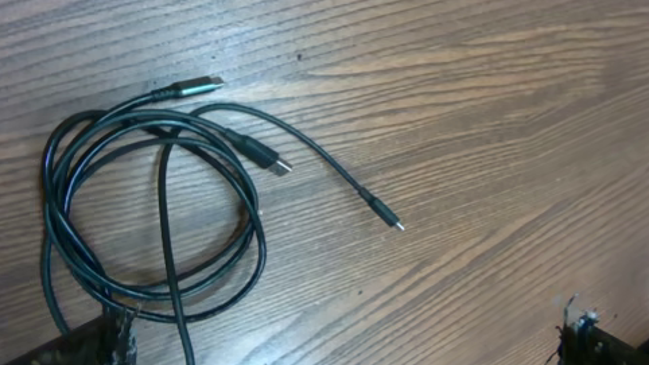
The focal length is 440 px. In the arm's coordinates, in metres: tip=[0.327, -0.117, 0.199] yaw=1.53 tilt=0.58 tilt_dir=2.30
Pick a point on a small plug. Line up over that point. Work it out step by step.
Small plug: pixel (249, 147)
Spot straight below the gripper: (215, 214)
Offset right in the picture ≈ 0.020 m
Offset up in the picture ≈ 0.044 m
Picture right, in the arm's axes = (cos(yaw), sin(yaw)) = (cos(1.53), sin(1.53)) = (0.041, 0.999)
Picture up, in the arm's axes = (-sin(yaw), cos(yaw)) = (-0.999, 0.041)
Move = offset right × picture right + offset up × picture up = 0.020 × (0.041, 0.999) + 0.044 × (-0.999, 0.041) = (-0.043, 0.022) m
Target = tip + move = (0.327, -0.117) + (-0.043, 0.022) = (0.284, -0.095) m
Distance to move = √((-0.043)² + 0.022²) = 0.048 m
Lined up before the move (within 0.02 m)? 0.048 ≥ 0.02, so no
